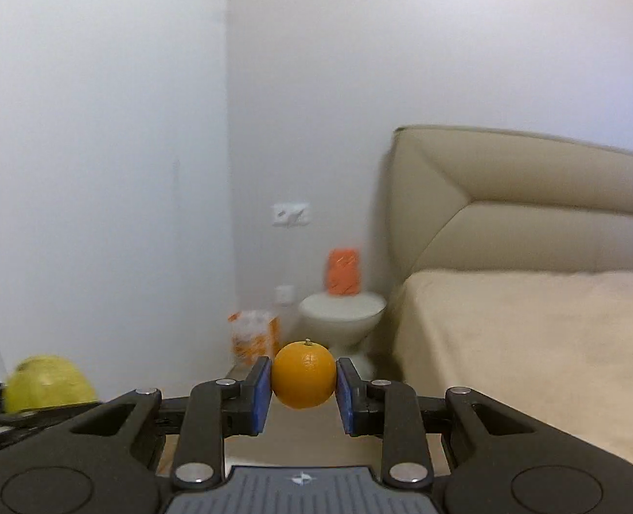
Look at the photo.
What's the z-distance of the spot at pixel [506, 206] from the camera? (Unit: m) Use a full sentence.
The spot at pixel [506, 206] is at a depth of 1.32 m.

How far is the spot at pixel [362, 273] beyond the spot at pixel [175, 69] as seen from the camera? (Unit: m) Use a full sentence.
Measured from the camera, the spot at pixel [362, 273] sits behind the spot at pixel [175, 69] by 0.55 m.

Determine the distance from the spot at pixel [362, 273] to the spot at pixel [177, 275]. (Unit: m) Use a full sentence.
Between the spot at pixel [362, 273] and the spot at pixel [177, 275], the distance is 0.82 m.

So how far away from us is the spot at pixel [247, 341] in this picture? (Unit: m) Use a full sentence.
The spot at pixel [247, 341] lies at roughly 1.65 m from the camera.

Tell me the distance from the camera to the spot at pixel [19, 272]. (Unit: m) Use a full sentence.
Relative to the camera, the spot at pixel [19, 272] sits at a depth of 0.54 m.

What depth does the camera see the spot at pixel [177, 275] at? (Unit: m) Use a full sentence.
The estimated depth of the spot at pixel [177, 275] from the camera is 1.20 m.

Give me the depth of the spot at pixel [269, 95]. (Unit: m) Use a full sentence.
The z-distance from the camera to the spot at pixel [269, 95] is 1.52 m.

